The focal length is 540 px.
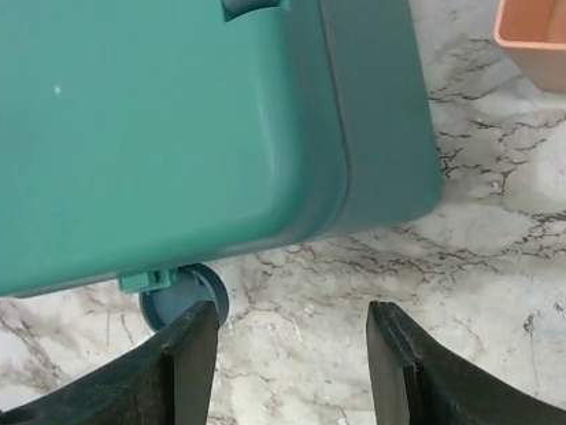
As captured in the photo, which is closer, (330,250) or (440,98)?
(440,98)

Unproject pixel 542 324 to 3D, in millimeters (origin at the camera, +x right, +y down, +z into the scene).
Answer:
(131, 57, 263)

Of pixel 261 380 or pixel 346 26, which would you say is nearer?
pixel 346 26

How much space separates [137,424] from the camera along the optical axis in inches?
3.13

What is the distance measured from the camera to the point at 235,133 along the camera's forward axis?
0.570ft

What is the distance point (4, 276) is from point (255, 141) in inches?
5.99

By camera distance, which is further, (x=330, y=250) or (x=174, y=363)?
(x=330, y=250)

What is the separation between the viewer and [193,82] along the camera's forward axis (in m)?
0.183

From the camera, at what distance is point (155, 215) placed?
19.4cm

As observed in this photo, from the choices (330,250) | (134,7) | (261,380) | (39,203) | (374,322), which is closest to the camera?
(374,322)

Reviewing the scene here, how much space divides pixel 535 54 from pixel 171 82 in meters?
0.130

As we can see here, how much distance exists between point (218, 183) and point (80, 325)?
34.6 centimetres

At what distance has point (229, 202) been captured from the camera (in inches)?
6.92

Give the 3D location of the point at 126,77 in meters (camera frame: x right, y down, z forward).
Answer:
(-0.056, -0.048, 0.200)

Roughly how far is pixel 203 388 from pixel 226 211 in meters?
0.064

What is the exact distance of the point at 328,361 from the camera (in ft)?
1.092

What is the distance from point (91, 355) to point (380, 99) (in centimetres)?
35.5

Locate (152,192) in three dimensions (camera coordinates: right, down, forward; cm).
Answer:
(-4.6, -0.7, 19.4)

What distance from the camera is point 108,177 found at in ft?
0.679

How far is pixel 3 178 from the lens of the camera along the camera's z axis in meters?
0.246

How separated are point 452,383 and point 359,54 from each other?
0.527 ft

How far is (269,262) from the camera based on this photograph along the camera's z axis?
14.03 inches

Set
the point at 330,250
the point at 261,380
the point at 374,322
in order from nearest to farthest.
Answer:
1. the point at 374,322
2. the point at 330,250
3. the point at 261,380
